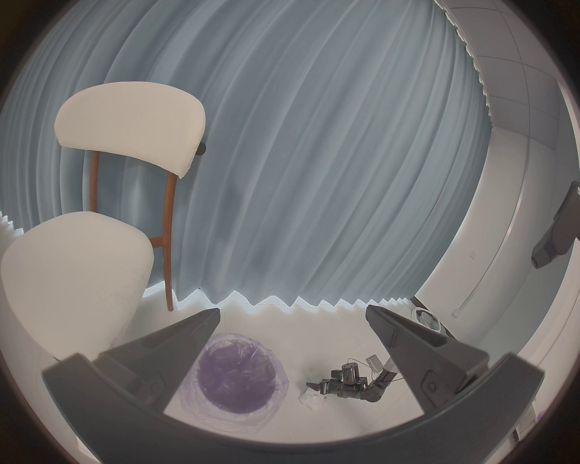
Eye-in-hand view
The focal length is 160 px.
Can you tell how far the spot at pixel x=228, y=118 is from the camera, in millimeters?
It's roughly 411 mm from the lens.
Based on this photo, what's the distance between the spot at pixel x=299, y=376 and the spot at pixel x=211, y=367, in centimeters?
My estimate is 41.6 cm.
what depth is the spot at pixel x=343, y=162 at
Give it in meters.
Estimated at 0.580 m.
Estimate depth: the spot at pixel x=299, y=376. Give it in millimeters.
Close to 549 mm.
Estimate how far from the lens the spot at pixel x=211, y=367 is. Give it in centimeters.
Roughly 36.3 cm.
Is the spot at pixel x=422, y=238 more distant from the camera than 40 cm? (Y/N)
Y
